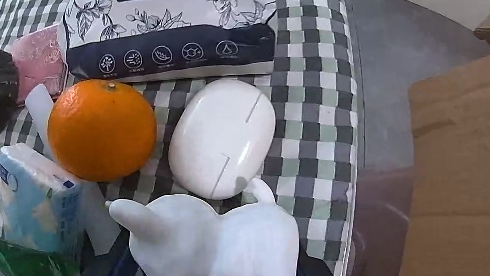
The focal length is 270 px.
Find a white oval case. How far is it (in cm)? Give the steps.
Position in the image: (224, 137)
Opposite edges: (178, 121), (266, 157)
Span in the image = sqrt((266 - 178)**2 + (157 - 121)**2) = 95 px
Real span ~ 4.7 cm
Depth = focal length * real span / span in the image = 270 * 4.7 / 95 = 13.4 cm
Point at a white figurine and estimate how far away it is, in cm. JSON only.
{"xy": [221, 257], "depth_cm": 8.9}
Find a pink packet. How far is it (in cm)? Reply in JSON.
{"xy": [40, 61], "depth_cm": 17.2}
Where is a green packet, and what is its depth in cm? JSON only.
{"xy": [30, 261], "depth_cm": 10.8}
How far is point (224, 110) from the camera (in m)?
0.133
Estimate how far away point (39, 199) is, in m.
0.108
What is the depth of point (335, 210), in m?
0.129
